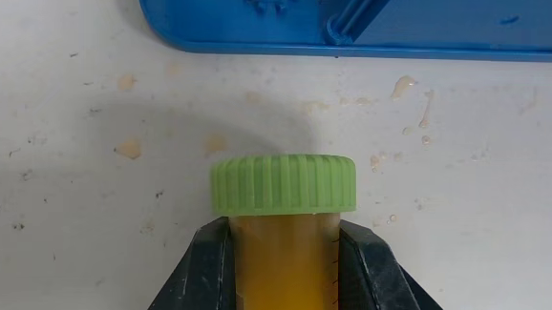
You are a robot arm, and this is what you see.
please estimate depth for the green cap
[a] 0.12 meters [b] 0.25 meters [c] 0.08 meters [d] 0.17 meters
[c]
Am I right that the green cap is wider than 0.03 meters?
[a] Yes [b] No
[b]
